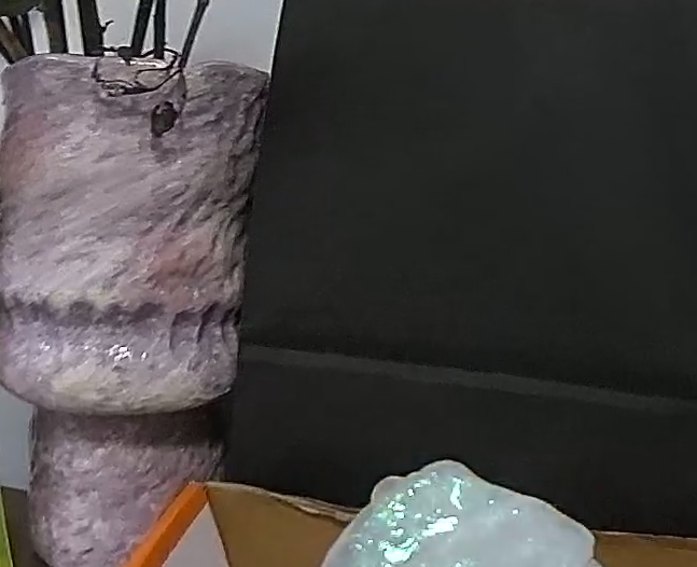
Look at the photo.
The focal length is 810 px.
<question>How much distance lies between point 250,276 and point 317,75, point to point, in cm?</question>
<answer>8.3 centimetres.</answer>
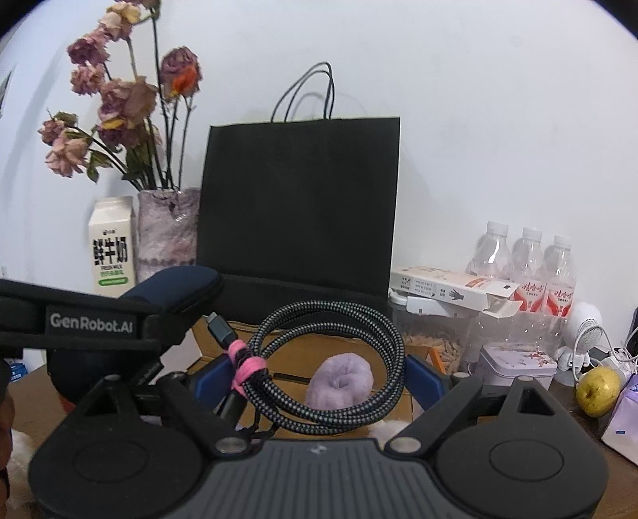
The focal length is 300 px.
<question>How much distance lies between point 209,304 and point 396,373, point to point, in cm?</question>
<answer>13.2 centimetres.</answer>
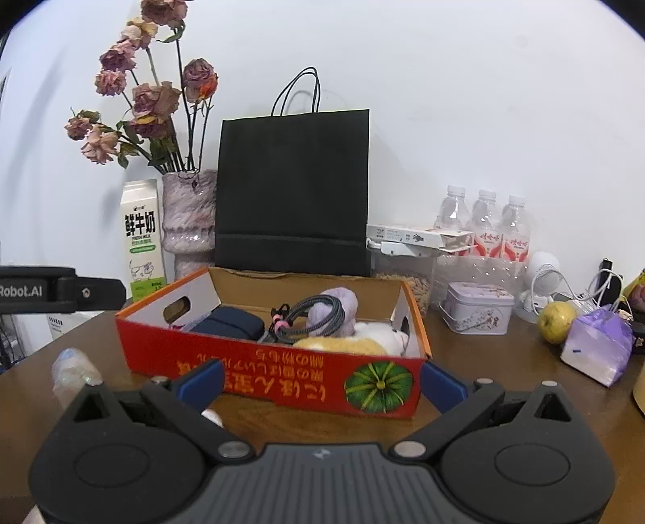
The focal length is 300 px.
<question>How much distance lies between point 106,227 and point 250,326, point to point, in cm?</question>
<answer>62.5 centimetres.</answer>
